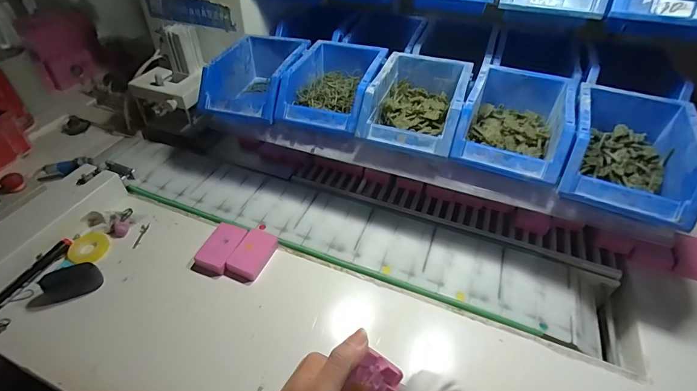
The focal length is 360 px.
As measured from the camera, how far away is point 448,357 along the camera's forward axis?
43.6 cm

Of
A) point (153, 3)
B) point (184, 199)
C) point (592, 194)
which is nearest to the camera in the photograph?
point (592, 194)

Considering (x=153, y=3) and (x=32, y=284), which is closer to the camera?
(x=32, y=284)

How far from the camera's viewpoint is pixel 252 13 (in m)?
0.618

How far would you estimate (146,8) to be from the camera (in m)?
0.679

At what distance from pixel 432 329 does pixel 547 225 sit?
24.3cm

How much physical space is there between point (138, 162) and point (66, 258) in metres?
0.205

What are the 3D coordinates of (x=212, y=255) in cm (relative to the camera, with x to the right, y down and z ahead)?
(-18.2, 8.0, 47.5)

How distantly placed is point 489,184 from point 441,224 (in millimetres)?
110

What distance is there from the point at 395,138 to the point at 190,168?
1.218 feet

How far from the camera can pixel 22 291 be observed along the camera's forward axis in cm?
44.6

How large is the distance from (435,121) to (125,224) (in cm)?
47.4

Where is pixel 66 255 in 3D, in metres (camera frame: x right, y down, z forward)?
(-0.396, 0.084, 0.488)

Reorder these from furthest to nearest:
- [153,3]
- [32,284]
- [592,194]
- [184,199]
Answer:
1. [153,3]
2. [184,199]
3. [32,284]
4. [592,194]

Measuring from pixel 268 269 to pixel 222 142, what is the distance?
31.7 cm

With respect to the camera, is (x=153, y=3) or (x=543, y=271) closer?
(x=543, y=271)

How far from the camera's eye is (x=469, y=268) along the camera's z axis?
492mm

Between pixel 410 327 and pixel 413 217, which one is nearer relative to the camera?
pixel 410 327

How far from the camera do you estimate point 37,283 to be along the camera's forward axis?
450 millimetres

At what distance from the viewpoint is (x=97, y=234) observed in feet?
1.685

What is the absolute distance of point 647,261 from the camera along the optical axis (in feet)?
1.680

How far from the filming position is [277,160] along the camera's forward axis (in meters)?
0.651

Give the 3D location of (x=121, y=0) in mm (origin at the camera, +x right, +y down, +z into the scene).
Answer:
(-727, -625, 1100)
